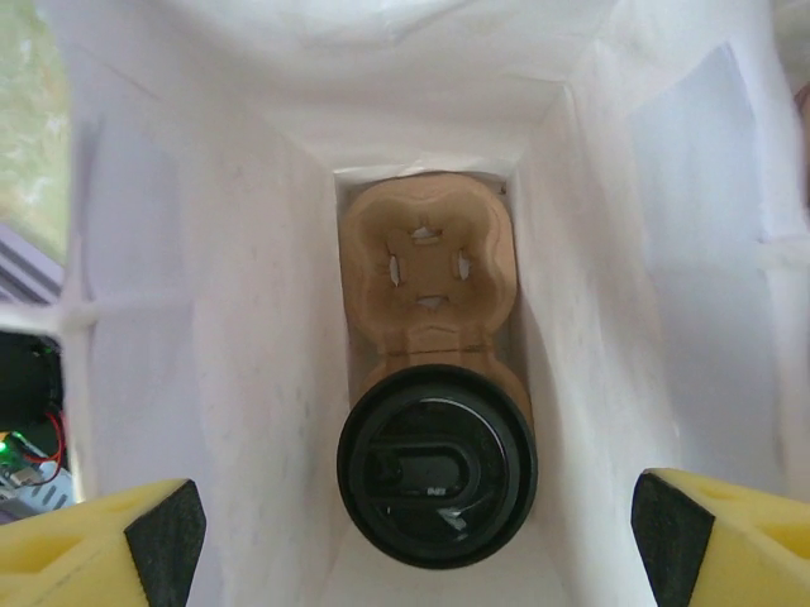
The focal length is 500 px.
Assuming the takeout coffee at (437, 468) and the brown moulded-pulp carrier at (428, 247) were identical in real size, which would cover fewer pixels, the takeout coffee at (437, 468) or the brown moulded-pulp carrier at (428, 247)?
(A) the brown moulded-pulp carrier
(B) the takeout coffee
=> (A)
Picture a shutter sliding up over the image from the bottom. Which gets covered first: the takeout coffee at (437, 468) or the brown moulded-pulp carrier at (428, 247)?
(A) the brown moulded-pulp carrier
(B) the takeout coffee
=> (B)
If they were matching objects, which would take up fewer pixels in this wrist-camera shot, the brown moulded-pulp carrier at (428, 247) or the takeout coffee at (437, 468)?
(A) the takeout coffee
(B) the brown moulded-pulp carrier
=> (B)
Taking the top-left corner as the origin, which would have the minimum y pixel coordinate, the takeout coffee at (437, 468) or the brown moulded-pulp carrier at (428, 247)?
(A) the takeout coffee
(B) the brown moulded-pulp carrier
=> (B)
